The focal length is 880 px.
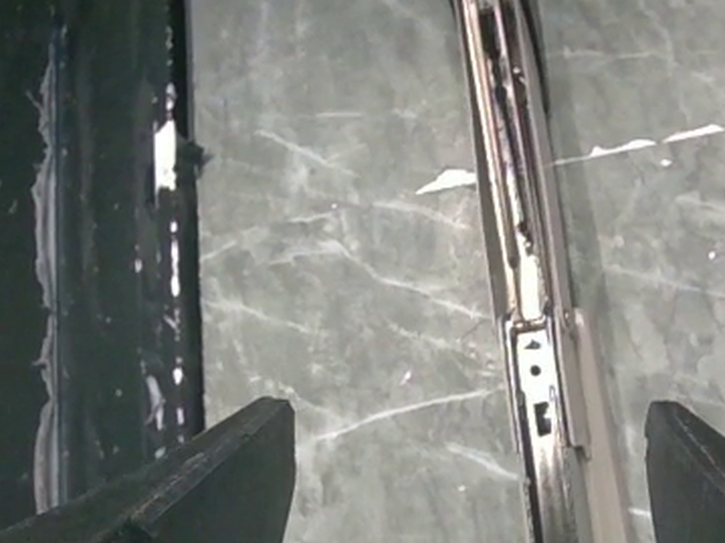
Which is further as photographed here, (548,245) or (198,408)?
(198,408)

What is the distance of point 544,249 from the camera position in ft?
0.96

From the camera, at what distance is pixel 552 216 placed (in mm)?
293

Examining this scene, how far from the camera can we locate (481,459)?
306mm

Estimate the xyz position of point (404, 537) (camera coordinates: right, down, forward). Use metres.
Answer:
(0.016, 0.096, 0.314)

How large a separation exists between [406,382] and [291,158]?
0.347 feet

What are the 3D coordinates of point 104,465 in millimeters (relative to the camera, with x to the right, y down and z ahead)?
(-106, 81, 381)

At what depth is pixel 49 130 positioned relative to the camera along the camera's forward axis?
0.42m

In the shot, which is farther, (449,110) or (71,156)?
(71,156)

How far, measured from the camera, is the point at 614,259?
297mm

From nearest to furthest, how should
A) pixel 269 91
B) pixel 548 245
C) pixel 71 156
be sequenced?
pixel 548 245 → pixel 269 91 → pixel 71 156

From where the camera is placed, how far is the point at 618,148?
0.993ft

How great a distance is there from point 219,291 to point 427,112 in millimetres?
112

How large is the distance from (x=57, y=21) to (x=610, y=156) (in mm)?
271

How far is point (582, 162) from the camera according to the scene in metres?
0.31

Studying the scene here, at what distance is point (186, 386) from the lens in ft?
1.21

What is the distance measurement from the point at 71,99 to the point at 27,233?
0.06 meters

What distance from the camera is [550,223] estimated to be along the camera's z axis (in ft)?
0.95

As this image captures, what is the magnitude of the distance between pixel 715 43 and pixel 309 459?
0.21 metres

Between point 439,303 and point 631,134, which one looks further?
point 439,303

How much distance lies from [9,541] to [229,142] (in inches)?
11.88

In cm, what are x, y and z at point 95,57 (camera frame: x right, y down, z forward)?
(-11.7, -9.6, 42.1)

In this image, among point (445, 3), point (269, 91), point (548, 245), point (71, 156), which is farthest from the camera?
point (71, 156)
